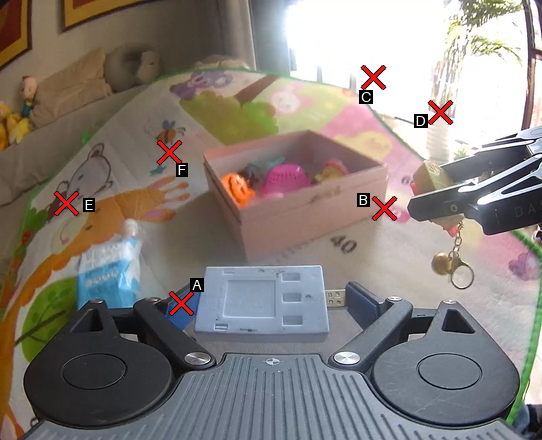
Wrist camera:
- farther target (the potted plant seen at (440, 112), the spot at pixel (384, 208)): the potted plant seen at (440, 112)
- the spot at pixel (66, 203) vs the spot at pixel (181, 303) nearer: the spot at pixel (181, 303)
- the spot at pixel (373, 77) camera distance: 90.2 in
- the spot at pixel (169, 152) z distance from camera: 22.1 in
